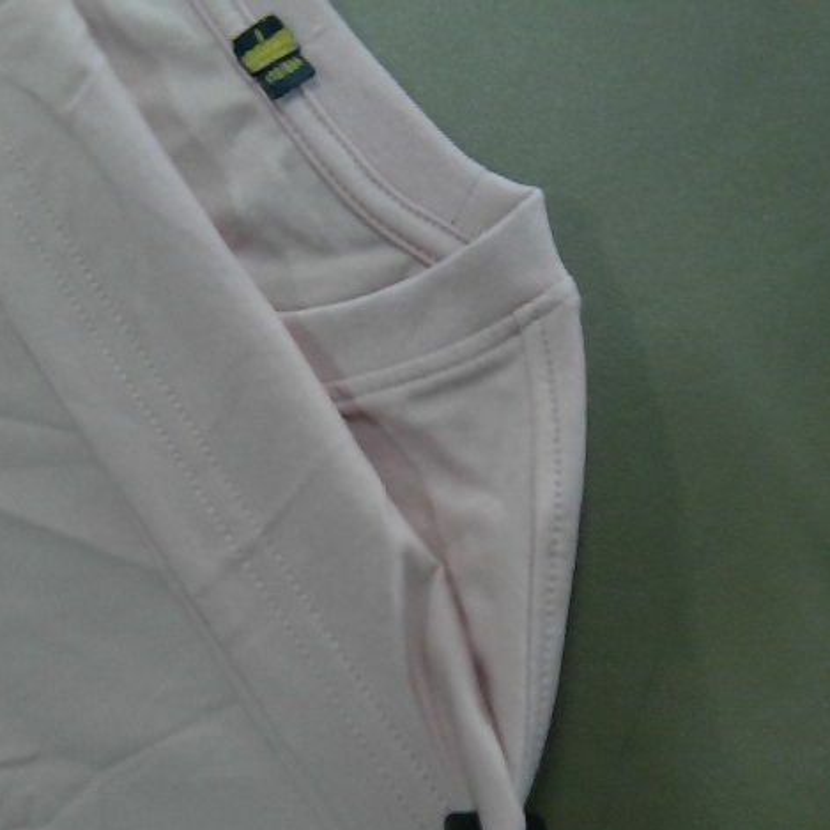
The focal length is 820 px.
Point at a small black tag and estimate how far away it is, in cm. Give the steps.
Pixel: (268, 48)
Opposite edges: (250, 72), (294, 42)
Size in pixels = √((294 - 250)² + (72 - 42)²) = 53 px
Actual size ≈ 1.1 cm
Distance = focal length · actual size / size in pixels = 820 · 1.1 / 53 = 17.0 cm
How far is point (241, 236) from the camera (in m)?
0.17
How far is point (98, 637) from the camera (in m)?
0.17
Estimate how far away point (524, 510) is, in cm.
16.0
